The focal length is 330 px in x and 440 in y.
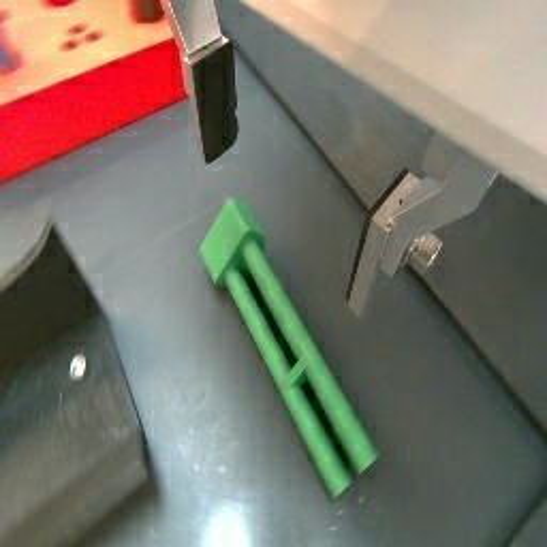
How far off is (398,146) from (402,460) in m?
0.170

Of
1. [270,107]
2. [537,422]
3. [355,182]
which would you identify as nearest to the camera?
[537,422]

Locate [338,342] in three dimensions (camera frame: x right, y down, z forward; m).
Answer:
(0.049, 0.036, 0.230)

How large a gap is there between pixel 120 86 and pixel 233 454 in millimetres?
261

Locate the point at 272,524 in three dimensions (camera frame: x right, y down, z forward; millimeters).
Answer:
(3, 104, 183)

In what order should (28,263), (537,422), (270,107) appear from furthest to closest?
(270,107) > (537,422) > (28,263)

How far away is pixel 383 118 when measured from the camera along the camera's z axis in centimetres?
26.6

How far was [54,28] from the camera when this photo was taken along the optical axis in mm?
307

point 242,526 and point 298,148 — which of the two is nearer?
point 242,526

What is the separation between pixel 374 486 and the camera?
19.2 cm

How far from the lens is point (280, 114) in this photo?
13.29 inches

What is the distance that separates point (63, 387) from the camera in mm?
206

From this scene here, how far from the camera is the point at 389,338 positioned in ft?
0.762

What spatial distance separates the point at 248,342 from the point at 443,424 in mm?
130

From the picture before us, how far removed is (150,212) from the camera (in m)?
0.279

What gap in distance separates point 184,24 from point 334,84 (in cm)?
21.5

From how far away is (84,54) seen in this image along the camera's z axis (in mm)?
290

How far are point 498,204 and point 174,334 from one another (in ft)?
0.740

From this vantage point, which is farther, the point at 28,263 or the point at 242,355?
the point at 242,355

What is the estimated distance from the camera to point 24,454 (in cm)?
18.9

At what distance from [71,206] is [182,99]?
0.452 feet

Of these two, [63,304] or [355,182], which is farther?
[355,182]

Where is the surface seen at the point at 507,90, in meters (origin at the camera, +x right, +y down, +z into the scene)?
(0.044, -0.025, 0.061)
